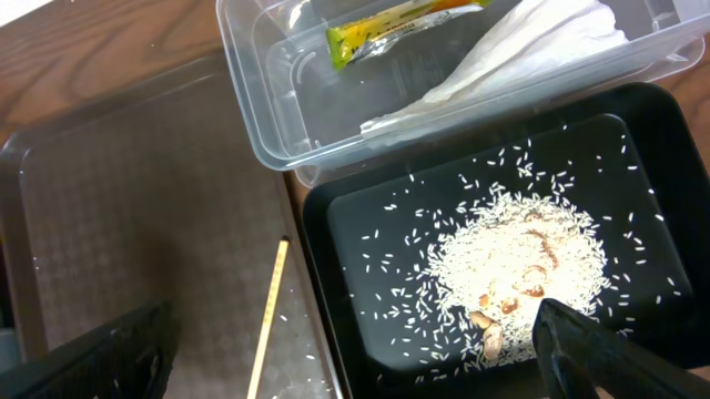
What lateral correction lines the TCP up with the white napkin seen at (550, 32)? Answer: 0.152m to the right, roughly.
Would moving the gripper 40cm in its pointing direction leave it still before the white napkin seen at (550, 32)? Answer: no
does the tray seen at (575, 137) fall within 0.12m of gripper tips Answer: no
